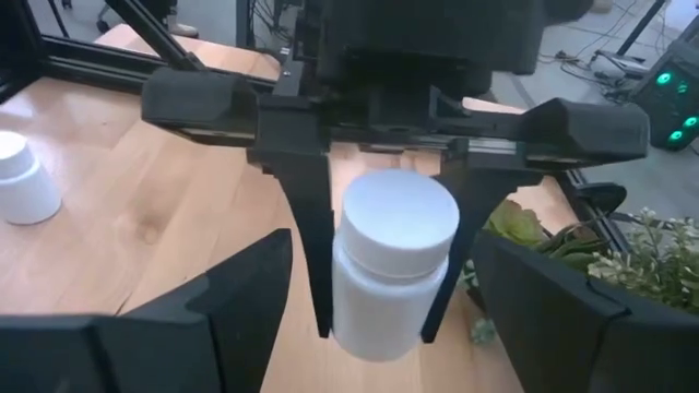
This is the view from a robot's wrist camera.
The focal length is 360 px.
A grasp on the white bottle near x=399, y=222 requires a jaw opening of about 4 cm.
